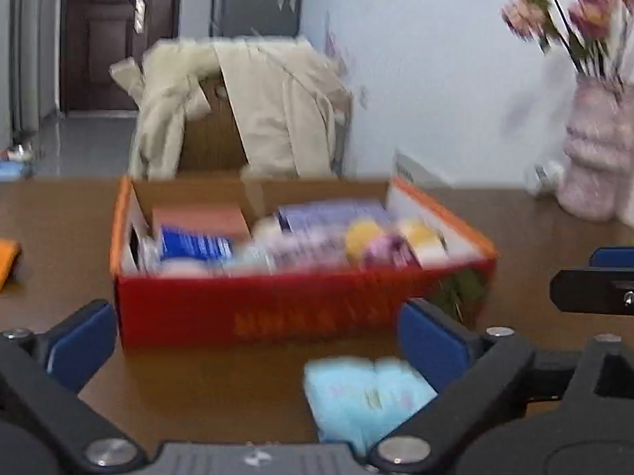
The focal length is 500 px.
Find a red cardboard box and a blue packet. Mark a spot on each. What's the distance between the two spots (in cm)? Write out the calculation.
Red cardboard box: pixel (162, 311), depth ≈ 34.8 cm
Blue packet: pixel (178, 245), depth ≈ 45.5 cm
Difference in the image plane ≈ 3.6 cm
Depth difference = 45.5 - 34.8 = 10.7 cm
Straight-line distance = √(difference in the image plane² + depth difference²) = √(3.6² + 10.7²) = 11.3 cm
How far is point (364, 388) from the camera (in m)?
0.289
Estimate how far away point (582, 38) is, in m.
0.685
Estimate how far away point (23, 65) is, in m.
3.651
